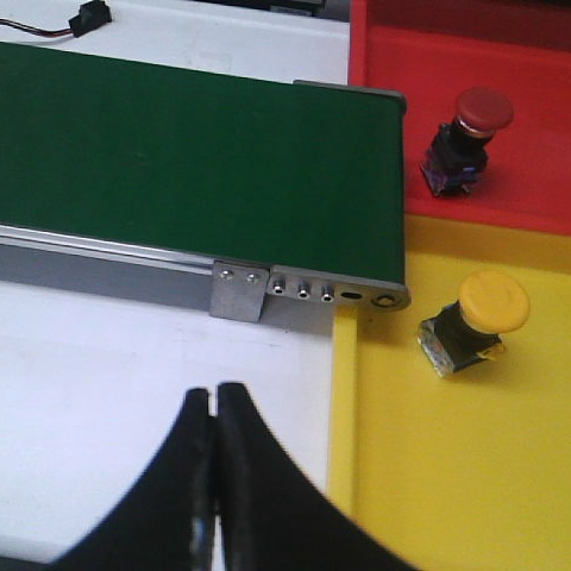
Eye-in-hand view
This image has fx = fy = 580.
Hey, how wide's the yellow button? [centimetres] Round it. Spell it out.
Four centimetres.
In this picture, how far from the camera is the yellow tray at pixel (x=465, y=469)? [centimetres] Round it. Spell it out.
Thirty-five centimetres.
